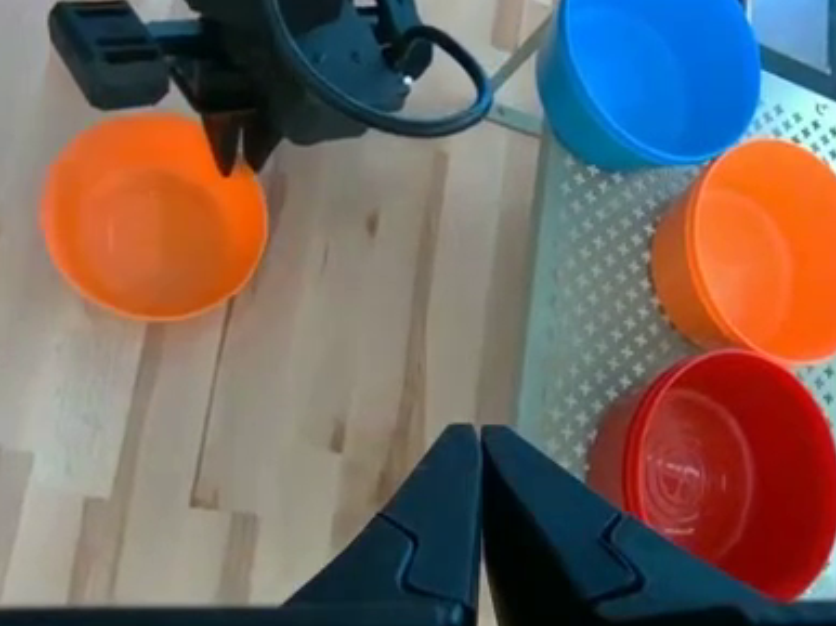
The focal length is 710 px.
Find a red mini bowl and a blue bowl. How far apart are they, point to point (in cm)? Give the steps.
Red mini bowl: at (713, 453), depth ≈ 37.6 cm
Blue bowl: at (650, 53), depth ≈ 39.5 cm
Difference across the image ≈ 22.4 cm
Depth difference = 39.5 − 37.6 = 1.9 cm
Total distance = √(difference across the image² + depth difference²) = √(22.4² + 1.9²) = 22.5 cm
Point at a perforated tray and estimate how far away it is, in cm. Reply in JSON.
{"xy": [601, 336], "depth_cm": 37.7}
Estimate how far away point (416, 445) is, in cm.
47.5
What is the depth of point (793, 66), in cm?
194.1
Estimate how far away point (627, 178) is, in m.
0.399
